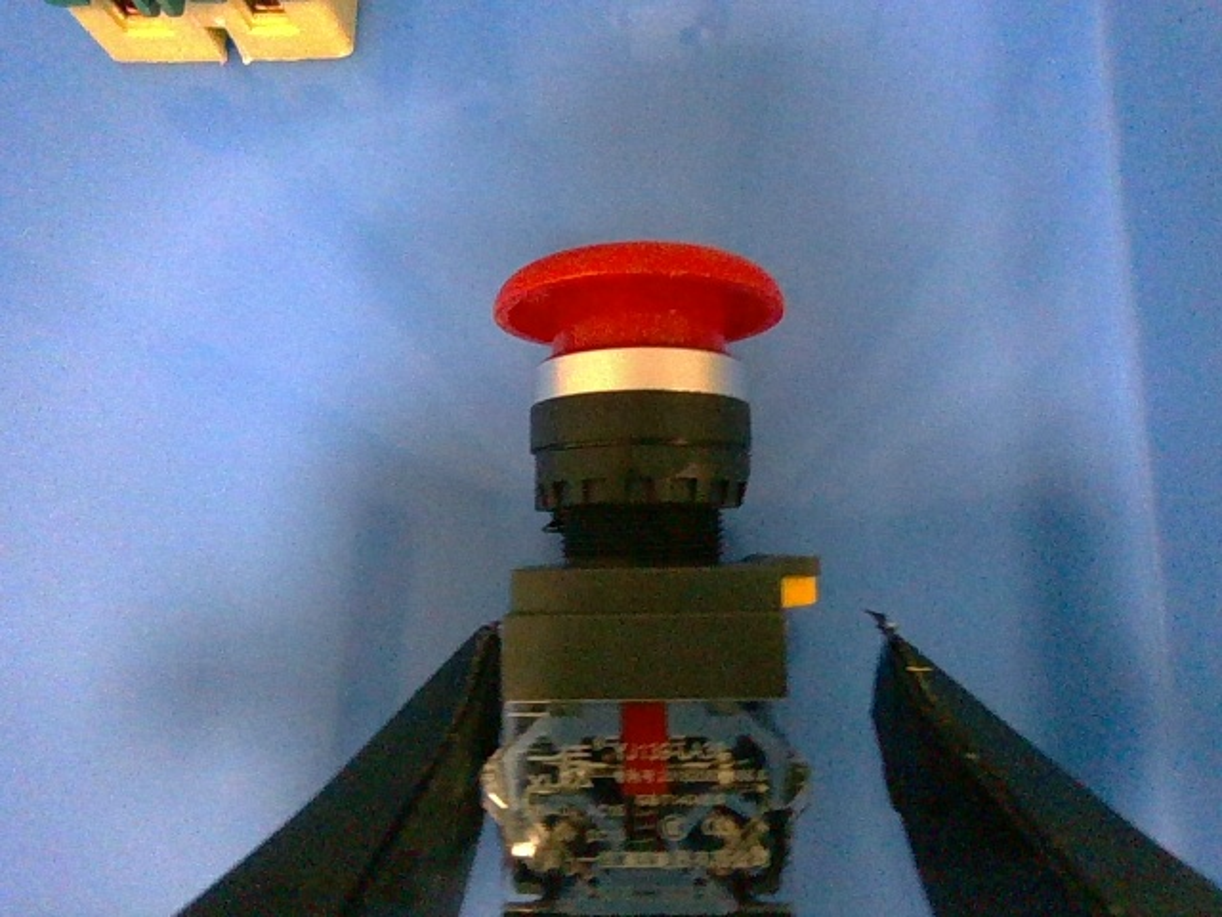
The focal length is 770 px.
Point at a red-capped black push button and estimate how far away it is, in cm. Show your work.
Pixel: (642, 325)
Endpoints: (497, 301), (781, 294)
Span in the image = √((781 - 497)² + (301 - 294)²) = 284 px
Physical span ≈ 3.3 cm
Depth = focal length · physical span / span in the image = 770 · 3.3 / 284 = 8.9 cm
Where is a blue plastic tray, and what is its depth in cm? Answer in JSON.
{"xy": [230, 421], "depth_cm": 12.5}
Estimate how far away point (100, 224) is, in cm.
13.2
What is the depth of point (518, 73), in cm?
13.5
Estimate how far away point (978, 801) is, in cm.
7.5
